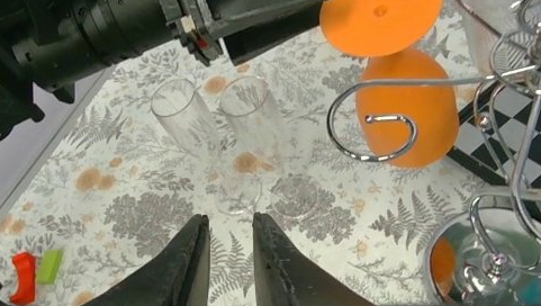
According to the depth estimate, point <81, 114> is 35.7 inches from the camera.
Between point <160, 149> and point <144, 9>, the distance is 19.6 inches.
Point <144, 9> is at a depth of 11.6 inches.
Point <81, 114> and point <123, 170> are 8.2 inches apart.
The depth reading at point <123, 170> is 30.5 inches.
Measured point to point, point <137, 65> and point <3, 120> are 24.8 inches apart.
